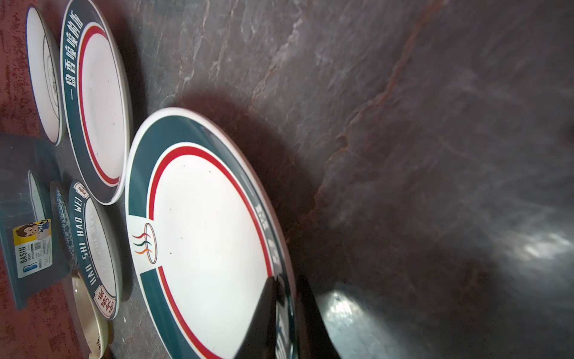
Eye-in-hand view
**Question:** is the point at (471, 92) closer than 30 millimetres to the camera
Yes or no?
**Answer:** no

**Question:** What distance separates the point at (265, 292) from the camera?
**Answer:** approximately 83 millimetres

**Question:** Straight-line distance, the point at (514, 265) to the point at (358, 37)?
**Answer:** approximately 86 millimetres

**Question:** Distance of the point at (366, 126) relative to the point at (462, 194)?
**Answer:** approximately 37 millimetres

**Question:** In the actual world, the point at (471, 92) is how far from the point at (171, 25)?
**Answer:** approximately 171 millimetres

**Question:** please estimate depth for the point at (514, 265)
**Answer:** approximately 60 millimetres

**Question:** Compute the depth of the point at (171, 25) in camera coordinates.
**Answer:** approximately 138 millimetres

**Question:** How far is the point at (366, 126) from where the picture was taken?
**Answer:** approximately 78 millimetres

